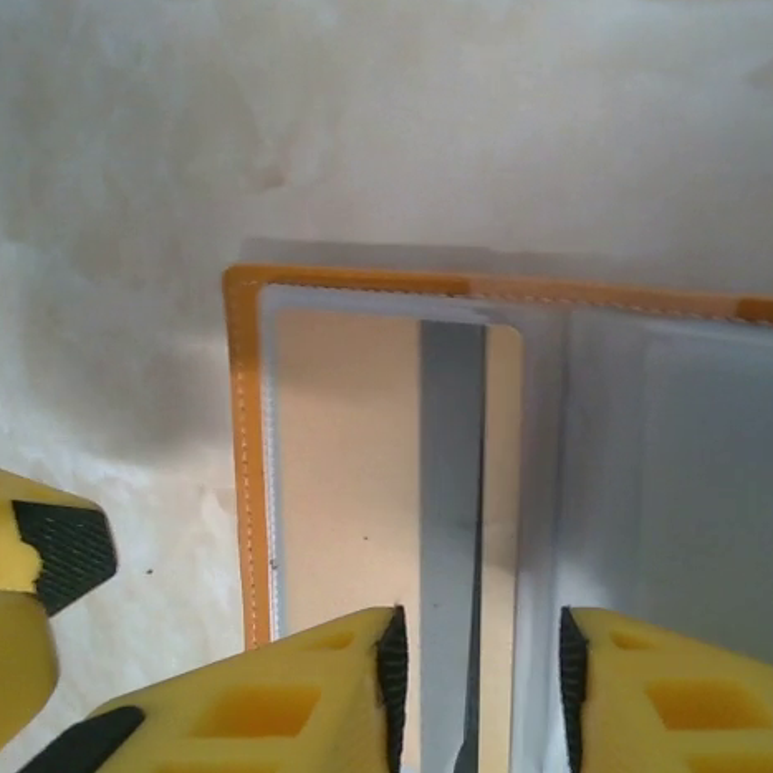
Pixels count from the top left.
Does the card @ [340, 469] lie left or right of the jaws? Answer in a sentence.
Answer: The card @ [340, 469] is positioned to the gripper's left.
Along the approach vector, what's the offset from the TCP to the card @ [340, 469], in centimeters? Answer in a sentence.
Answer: In the pointing direction, the distance still to close between the jaws and the card @ [340, 469] is 3.6 cm.
